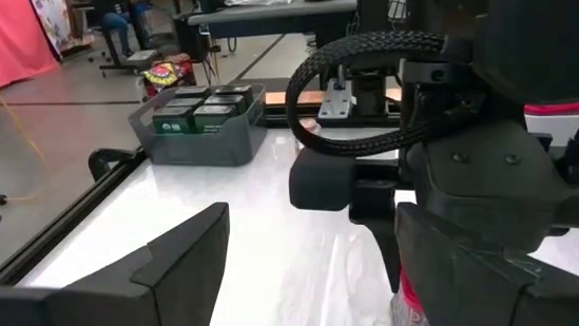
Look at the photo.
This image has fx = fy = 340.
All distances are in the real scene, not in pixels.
* **the point at x=229, y=255 / the point at x=23, y=179 distance:** 106.9 in
* **the point at x=362, y=53 / the point at x=162, y=116 distance:** 16.4 in
* **the point at x=21, y=193 / the point at x=47, y=271 distance:** 94.3 in
* **front-most of the point at x=47, y=271, the point at x=23, y=179:** The point at x=47, y=271
* **closer: the point at x=21, y=193 or the point at x=229, y=255:** The point at x=229, y=255
* **farther of the point at x=362, y=53 and the point at x=162, y=116:** The point at x=162, y=116
* **the point at x=17, y=181 depth:** 92.6 in
